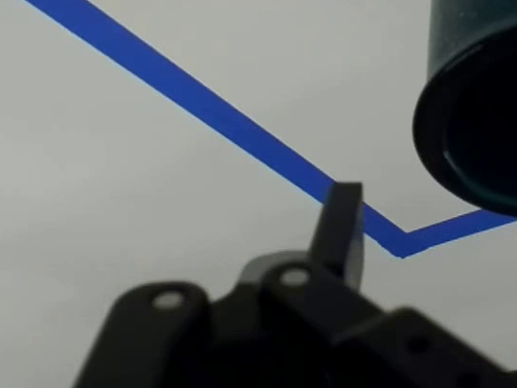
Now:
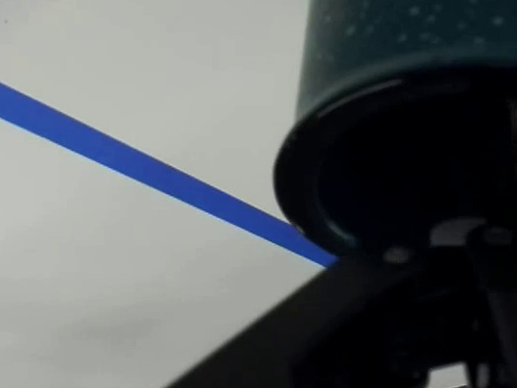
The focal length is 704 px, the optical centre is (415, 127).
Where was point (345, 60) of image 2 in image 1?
[488, 15]
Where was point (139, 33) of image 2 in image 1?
[269, 2]
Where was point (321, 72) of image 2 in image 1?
[465, 25]
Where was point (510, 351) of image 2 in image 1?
on the gripper
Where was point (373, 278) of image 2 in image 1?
on the gripper
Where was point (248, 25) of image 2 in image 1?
[362, 3]
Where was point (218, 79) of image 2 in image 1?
[324, 49]
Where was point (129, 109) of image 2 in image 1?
[240, 71]
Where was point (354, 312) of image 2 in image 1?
on the gripper
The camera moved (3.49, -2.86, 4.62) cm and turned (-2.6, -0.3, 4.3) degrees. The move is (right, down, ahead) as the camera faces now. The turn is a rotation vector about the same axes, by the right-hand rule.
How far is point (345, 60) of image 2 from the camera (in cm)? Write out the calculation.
Same point in image 1: (488, 15)
Lens distortion: small
With the camera's turn undone = (488, 15) rotated by (2.6, 0.3, -4.3) degrees = (482, -23)
Disparity in x = 482 − 345 = 137 px
Pixels from centre = 482 − 415 = 67 px
Depth = (focal length × move right − pixels from centre × move ahead) ÷ disparity = (704 × 3.49 − 67 × 4.62) ÷ 137 = (2456.96 − 309.54) ÷ 137 = 2147.42 ÷ 137 = 15.7 cm
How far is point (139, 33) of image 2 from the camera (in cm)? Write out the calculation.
Same point in image 1: (269, 2)
Lens distortion: small
With the camera's turn undone = (269, 2) rotated by (2.6, 0.3, -4.3) degrees = (261, -20)
Disparity in x = 261 − 139 = 122 px
Pixels from centre = 261 − 415 = -154 px
Depth = (focal length × move right − pixels from centre × move ahead) ÷ disparity = (704 × 3.49 − (-154) × 4.62) ÷ 122 = (2456.96 − (-711.48)) ÷ 122 = 3168.44 ÷ 122 = 26.0 cm
